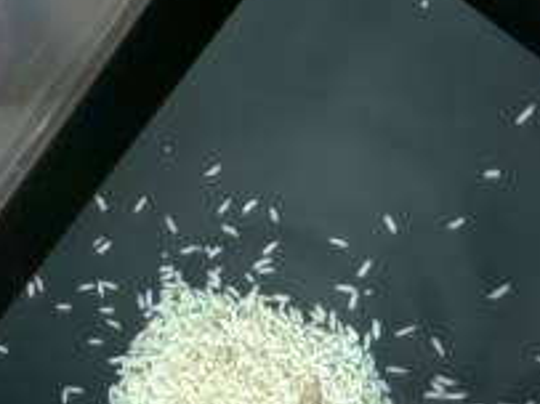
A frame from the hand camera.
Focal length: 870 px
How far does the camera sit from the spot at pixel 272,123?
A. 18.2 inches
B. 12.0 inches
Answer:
B
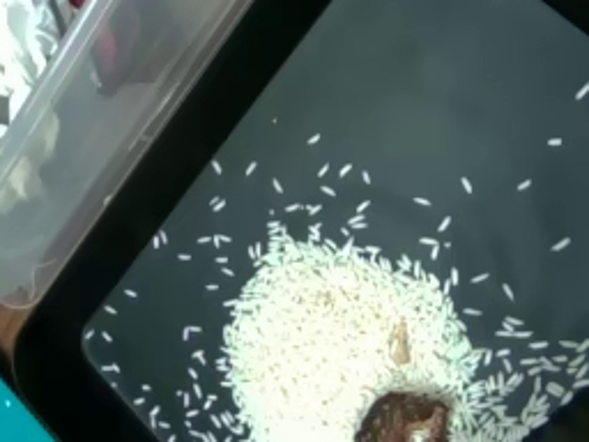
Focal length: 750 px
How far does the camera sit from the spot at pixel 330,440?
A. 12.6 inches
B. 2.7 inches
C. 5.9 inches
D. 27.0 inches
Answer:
A
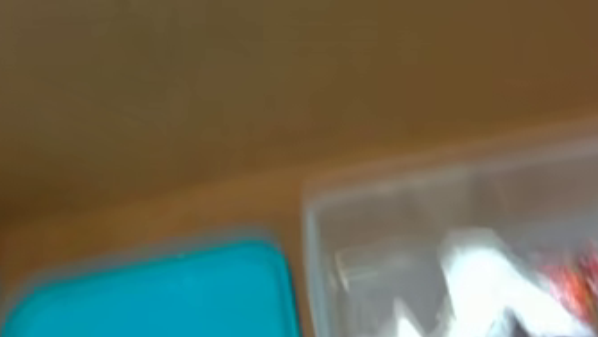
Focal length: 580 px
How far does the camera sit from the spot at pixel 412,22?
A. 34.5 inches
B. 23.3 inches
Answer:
B
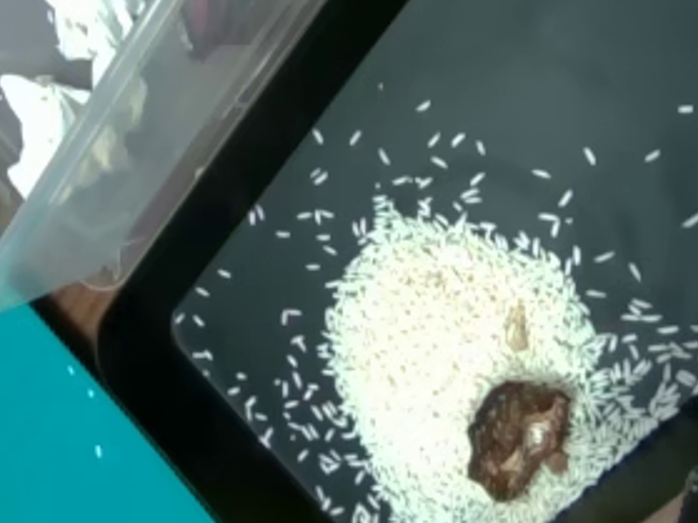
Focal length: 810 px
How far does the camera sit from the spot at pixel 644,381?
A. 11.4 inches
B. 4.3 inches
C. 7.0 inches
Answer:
A
